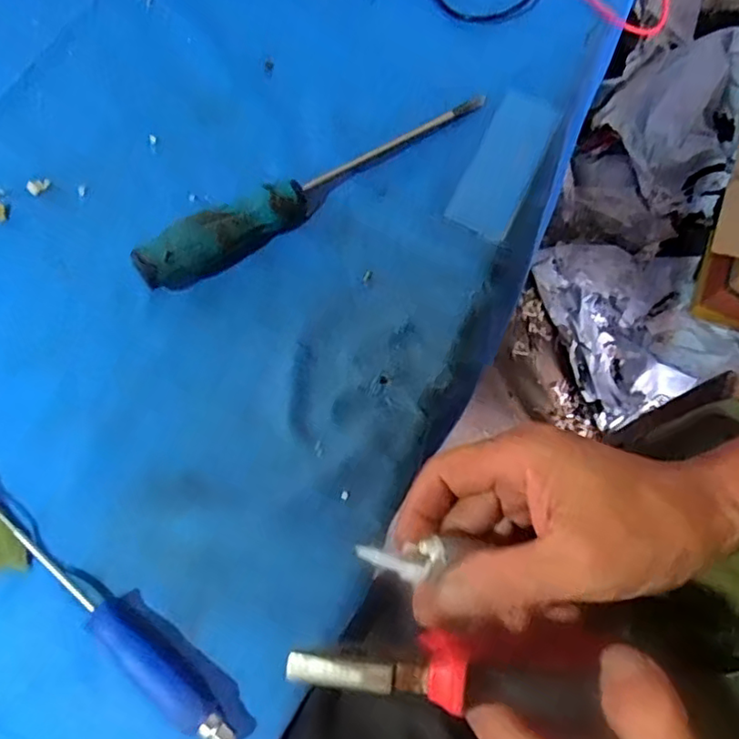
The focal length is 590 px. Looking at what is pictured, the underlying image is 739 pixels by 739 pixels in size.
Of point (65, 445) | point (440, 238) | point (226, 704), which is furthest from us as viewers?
point (440, 238)

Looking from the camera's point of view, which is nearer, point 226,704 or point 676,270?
point 226,704

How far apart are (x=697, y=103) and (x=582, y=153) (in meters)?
0.192

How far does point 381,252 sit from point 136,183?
168 mm

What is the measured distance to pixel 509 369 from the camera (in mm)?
1012

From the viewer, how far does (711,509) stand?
0.243 metres

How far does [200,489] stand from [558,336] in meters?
0.821

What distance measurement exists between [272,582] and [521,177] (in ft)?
0.971

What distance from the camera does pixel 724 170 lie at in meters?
0.975

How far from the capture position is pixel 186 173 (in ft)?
1.268

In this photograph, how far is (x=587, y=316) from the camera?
1.010 meters

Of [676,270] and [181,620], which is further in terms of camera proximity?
[676,270]

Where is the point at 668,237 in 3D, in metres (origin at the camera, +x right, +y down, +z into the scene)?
(0.509, -0.225, 1.004)

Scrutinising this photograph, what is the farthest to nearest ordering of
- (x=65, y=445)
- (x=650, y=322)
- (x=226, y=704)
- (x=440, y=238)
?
(x=650, y=322) > (x=440, y=238) > (x=65, y=445) > (x=226, y=704)

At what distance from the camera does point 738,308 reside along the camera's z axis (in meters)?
0.934

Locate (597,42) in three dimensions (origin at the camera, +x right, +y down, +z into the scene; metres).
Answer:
(0.162, -0.233, 0.420)

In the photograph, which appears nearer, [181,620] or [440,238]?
[181,620]

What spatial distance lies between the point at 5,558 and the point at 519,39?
1.492ft

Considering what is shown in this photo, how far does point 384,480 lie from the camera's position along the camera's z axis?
32.4cm

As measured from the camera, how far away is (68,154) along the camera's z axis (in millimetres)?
392

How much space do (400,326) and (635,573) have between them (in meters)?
0.179

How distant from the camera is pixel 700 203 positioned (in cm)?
97.6

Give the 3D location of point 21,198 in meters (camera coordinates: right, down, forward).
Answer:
(-0.225, -0.111, 0.382)
